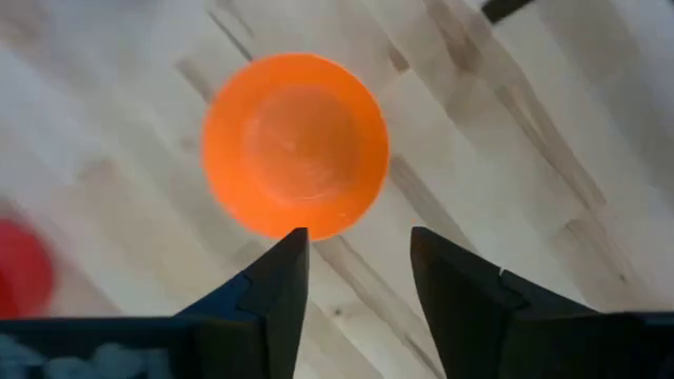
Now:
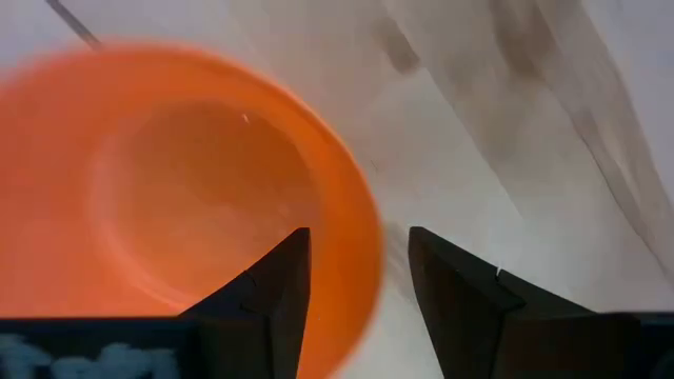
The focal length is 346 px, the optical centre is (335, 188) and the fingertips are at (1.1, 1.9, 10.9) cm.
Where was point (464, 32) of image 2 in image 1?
[431, 49]
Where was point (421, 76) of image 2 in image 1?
[410, 73]
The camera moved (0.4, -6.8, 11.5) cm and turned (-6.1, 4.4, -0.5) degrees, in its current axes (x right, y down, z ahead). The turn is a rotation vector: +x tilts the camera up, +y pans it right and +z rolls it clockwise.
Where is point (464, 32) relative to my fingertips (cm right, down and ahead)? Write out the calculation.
Match in image 1: (431, 49)
Lens distortion: small
Corrected for the turn = (431, 49) rotated by (6.1, -4.4, 0.5) degrees = (408, 8)
Disparity in x = 408 - 464 = -56 px
Pixels from centre = 408 - 335 = 73 px
Depth = (focal length * move right - pixels from centre * move ahead) / disparity = (346 * 0.4 - 73 * 11.5) / (-56) = (138.4 - 839.5) / (-56) = -701.1 / (-56) = 12.5 cm
Right of the camera = (x - centre x) * depth / focal length = (464 - 335) * 12.5 / 346 = 4.7 cm
Down from the camera = (y - centre y) * depth / focal length = (32 - 188) * 12.5 / 346 = -5.6 cm
From the fingertips = (right, down, depth) - fingertips = (4.7, -5.6, 12.5) - (1.1, 1.9, 10.9) = (3.6, -7.5, 1.6) cm
If I closed now, would that point be between the fingertips? no
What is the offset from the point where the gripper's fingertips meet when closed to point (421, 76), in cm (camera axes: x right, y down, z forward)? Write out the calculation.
Match in image 1: (410, 73)
Lens distortion: small
Corrected for the turn = (410, 73) rotated by (6.1, -4.4, 0.5) degrees = (386, 33)
Disparity in y = 33 - 76 = -43 px
Pixels from centre = 33 - 188 = -155 px
Depth = (focal length * move down - pixels from centre * move ahead) / disparity = (346 * (-6.8) - (-155) * 11.5) / (-43) = (-2352.8 - (-1782.5)) / (-43) = -570.3 / (-43) = 13.3 cm
Right of the camera = (x - centre x) * depth / focal length = (421 - 335) * 13.3 / 346 = 3.3 cm
Down from the camera = (y - centre y) * depth / focal length = (76 - 188) * 13.3 / 346 = -4.3 cm
From the fingertips = (right, down, depth) - fingertips = (3.3, -4.3, 13.3) - (1.1, 1.9, 10.9) = (2.2, -6.2, 2.4) cm
If I closed now, would that point be between the fingertips? no
